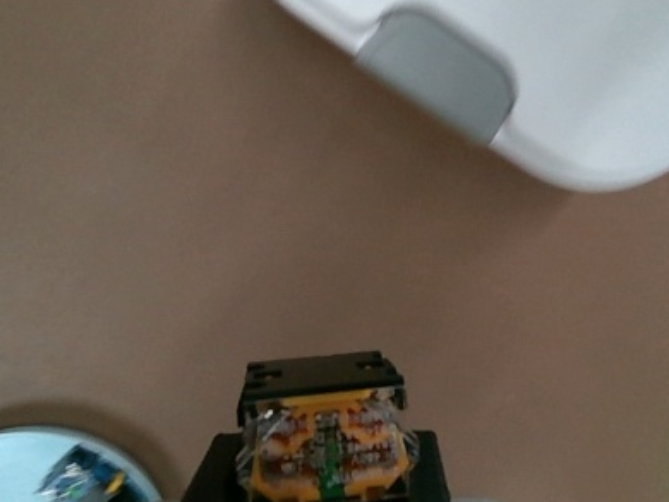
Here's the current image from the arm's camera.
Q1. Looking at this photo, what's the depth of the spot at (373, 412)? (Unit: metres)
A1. 0.14 m

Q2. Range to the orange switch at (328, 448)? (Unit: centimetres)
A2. 14 cm

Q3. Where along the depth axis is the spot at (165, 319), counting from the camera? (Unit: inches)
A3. 18 in

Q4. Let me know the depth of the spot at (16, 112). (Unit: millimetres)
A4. 405 mm

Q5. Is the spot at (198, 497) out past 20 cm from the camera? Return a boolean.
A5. False

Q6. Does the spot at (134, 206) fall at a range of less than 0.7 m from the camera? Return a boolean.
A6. True

